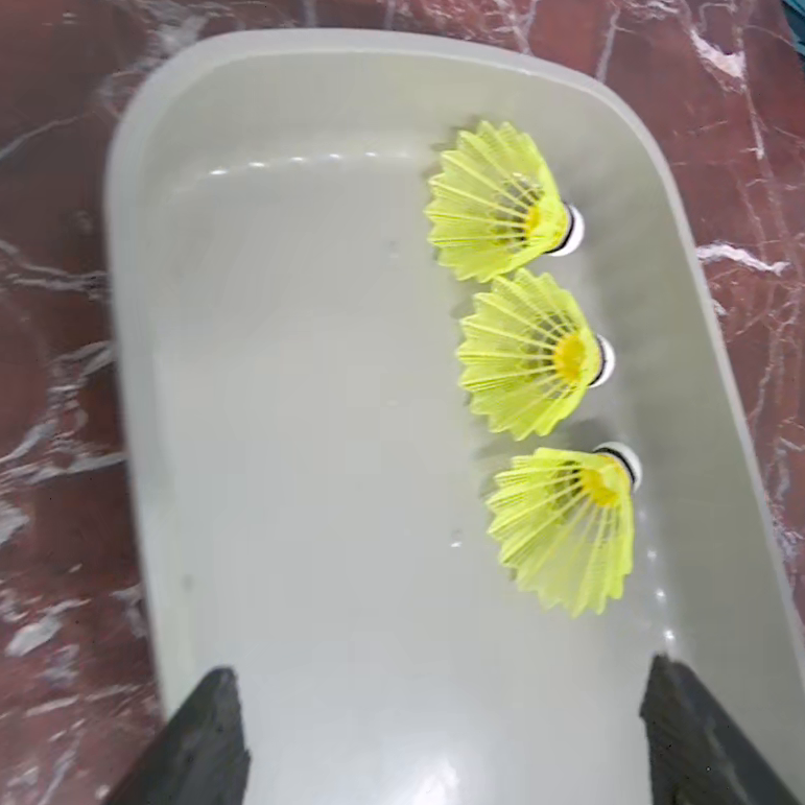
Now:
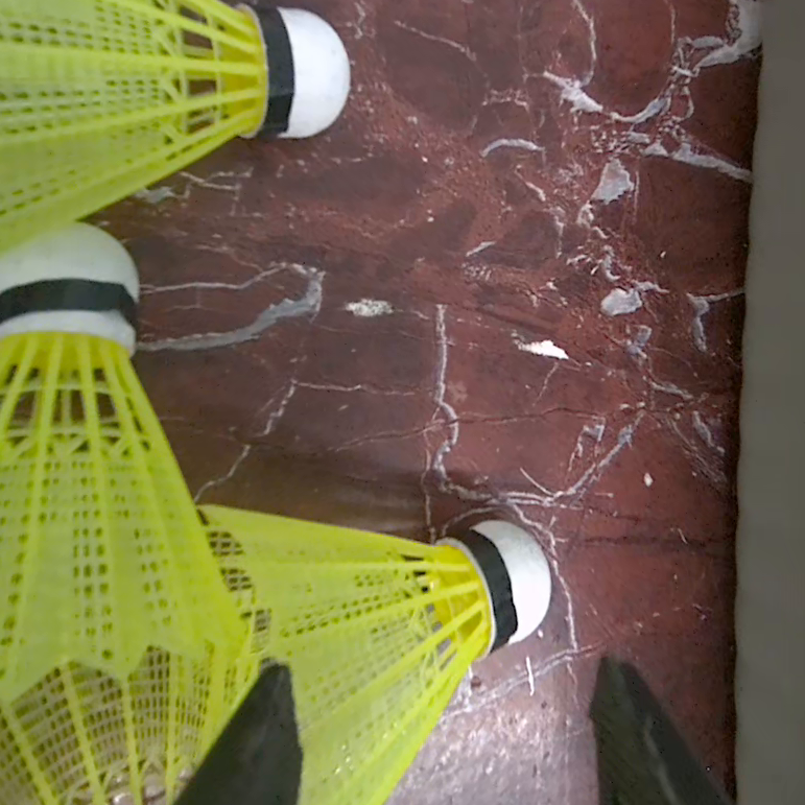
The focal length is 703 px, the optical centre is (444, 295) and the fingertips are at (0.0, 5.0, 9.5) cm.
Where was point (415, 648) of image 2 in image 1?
out of view
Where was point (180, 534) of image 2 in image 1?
out of view
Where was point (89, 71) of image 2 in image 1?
out of view
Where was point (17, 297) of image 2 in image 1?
out of view
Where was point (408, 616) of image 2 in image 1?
out of view
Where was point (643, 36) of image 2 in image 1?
[8, 373]
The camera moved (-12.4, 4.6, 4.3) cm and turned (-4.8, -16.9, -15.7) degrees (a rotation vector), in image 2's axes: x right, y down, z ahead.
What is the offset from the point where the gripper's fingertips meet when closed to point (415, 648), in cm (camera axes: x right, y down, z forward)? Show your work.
Same point in image 1: out of view, so can't triangulate
Depth by eye ≈ 13.5 cm
Right of the camera ≈ -0.6 cm
Down from the camera ≈ 6.4 cm
Offset = (right, down, depth) - fingertips = (-0.6, 6.4, 13.5) - (0.0, 5.0, 9.5) = (-0.6, 1.4, 4.0) cm
Between the fingers? no
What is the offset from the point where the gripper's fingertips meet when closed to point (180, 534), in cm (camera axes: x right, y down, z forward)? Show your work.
Same point in image 1: out of view, so can't triangulate
Depth by eye ≈ 11.4 cm
Right of the camera ≈ -4.3 cm
Down from the camera ≈ 3.6 cm
Offset = (right, down, depth) - fingertips = (-4.3, 3.6, 11.4) - (0.0, 5.0, 9.5) = (-4.3, -1.4, 1.9) cm
Between the fingers? no
